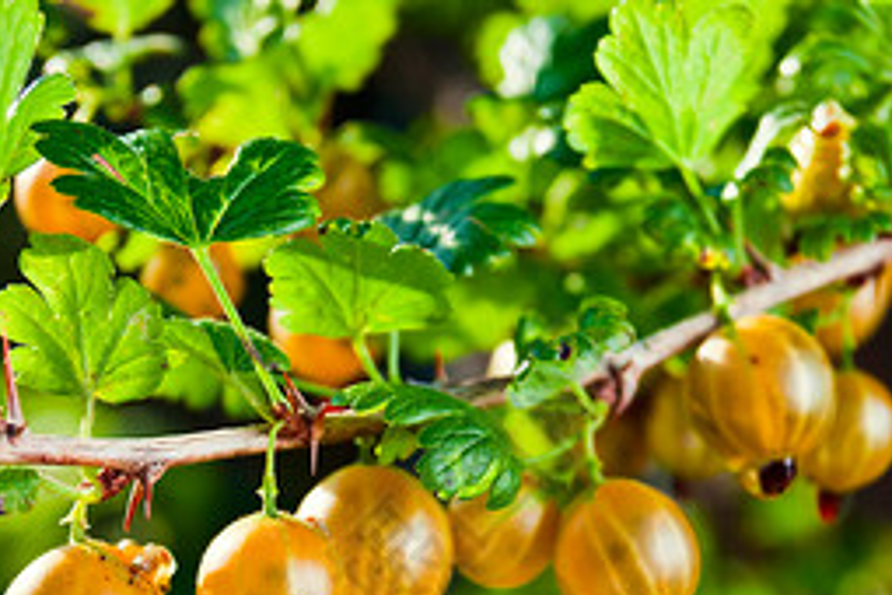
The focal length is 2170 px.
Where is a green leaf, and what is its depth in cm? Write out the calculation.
Location: (180, 194)
Opposite edges: (43, 155), (316, 204)
Size in pixels = √((316 − 43)² + (204 − 155)²) = 277 px
Physical size ≈ 2.9 cm
Distance from the camera = focal length × physical size ÷ size in pixels = 2170 × 2.9 ÷ 277 = 22.7 cm
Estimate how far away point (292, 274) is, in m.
0.238
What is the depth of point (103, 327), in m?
0.228
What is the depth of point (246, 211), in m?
0.230
